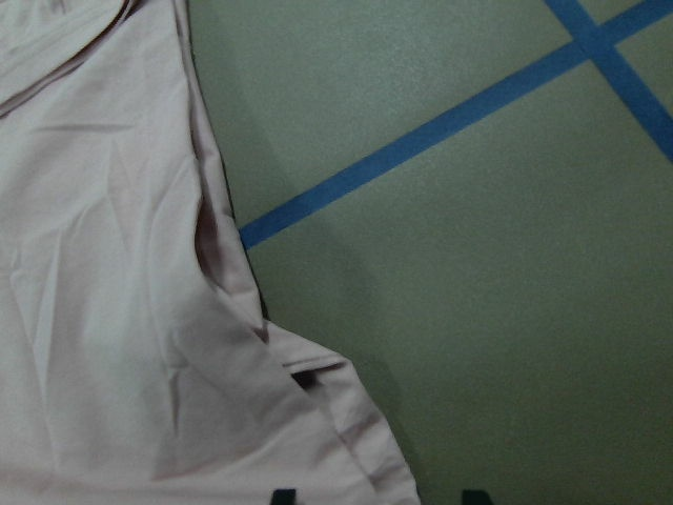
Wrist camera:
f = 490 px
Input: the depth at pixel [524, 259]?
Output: 17.3 centimeters.
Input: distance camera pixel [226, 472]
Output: 18.0 centimeters.
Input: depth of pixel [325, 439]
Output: 17.5 centimeters.
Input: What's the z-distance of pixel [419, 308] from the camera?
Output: 17.8 centimeters.
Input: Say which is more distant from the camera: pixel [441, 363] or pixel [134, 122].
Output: Pixel [134, 122].
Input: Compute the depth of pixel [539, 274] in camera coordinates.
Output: 17.0 centimeters.
